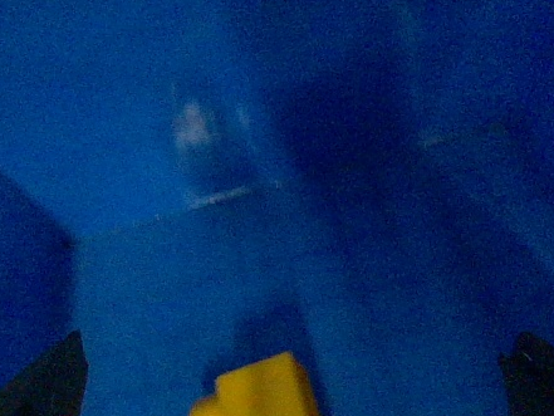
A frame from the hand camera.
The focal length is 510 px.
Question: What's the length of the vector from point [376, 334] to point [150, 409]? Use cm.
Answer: Approximately 12.5 cm.

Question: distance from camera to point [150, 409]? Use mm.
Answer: It's about 259 mm away.

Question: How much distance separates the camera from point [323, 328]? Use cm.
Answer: 26.7 cm from the camera.

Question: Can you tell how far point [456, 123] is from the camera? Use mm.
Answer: Depth: 336 mm.

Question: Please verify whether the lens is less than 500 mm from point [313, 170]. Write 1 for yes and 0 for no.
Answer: 1

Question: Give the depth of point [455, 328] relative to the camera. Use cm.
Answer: 25.5 cm or so.

